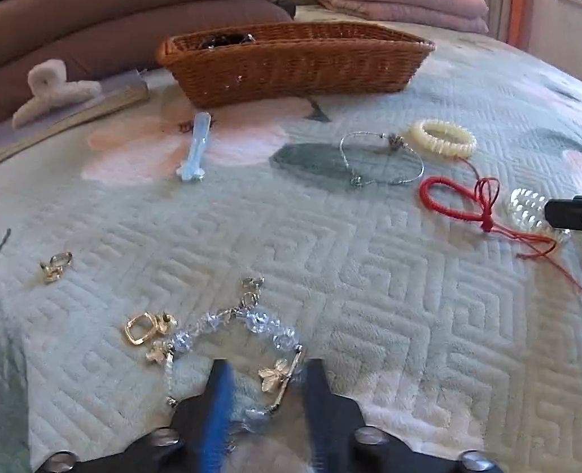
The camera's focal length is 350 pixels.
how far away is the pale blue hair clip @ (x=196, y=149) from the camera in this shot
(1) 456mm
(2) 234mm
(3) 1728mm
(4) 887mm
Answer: (2)
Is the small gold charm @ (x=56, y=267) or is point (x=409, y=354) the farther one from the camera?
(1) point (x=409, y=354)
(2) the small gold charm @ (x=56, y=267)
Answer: (2)
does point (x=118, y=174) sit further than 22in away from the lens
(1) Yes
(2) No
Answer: (2)
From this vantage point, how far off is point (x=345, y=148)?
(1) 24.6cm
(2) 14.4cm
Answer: (1)
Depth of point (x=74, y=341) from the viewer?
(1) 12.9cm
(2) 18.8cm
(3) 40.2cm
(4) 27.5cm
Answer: (1)
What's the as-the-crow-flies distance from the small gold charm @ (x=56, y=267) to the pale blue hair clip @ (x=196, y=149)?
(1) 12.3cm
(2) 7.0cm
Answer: (1)
